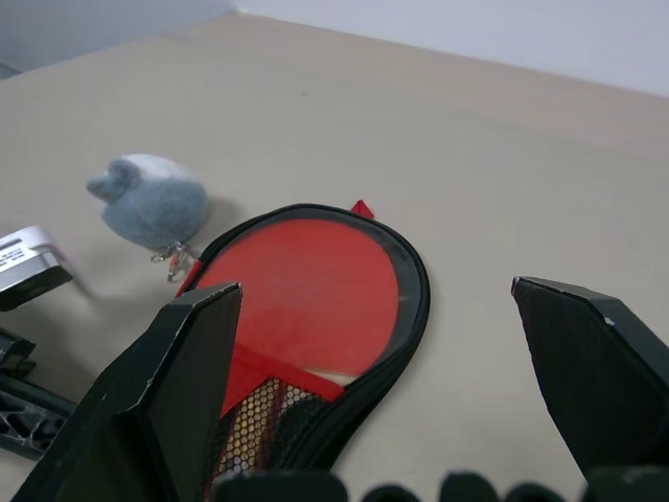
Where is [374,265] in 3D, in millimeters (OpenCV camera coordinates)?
(33, 10, 303)

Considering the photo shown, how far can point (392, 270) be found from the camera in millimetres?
299

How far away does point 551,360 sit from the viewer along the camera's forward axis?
0.085 meters

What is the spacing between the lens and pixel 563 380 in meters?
0.081

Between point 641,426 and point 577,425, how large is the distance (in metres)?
0.015

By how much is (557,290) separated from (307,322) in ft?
0.660

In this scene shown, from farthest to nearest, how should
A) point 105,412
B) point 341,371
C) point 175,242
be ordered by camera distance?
point 175,242 > point 341,371 > point 105,412

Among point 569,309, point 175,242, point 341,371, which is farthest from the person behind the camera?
point 175,242

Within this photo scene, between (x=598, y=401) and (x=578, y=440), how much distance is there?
0.011 m

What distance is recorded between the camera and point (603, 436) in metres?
0.069

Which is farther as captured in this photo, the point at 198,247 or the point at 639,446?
the point at 198,247

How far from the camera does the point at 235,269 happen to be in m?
0.306

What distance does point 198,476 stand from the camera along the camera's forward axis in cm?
7.2

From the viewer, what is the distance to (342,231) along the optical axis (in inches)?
12.95

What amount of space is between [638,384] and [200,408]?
72 mm

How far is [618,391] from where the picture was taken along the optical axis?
66mm

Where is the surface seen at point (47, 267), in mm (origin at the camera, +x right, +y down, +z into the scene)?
(-150, 9, 218)

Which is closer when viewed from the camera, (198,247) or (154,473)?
(154,473)

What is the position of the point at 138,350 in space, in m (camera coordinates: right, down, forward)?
(-0.030, 0.016, 0.066)

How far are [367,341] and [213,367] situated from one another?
7.29 inches

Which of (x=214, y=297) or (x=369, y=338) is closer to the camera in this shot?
(x=214, y=297)

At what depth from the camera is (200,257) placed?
31.4cm

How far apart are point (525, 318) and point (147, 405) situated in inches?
3.22
